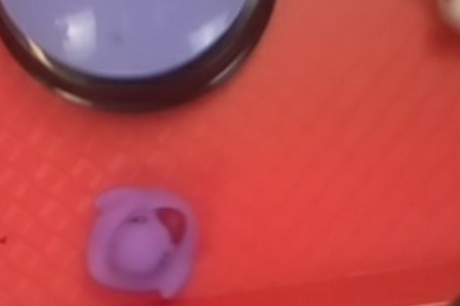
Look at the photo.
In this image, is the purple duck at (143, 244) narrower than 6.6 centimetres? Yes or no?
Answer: yes
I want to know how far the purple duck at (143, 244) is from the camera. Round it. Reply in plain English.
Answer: The z-distance from the camera to the purple duck at (143, 244) is 7 inches.
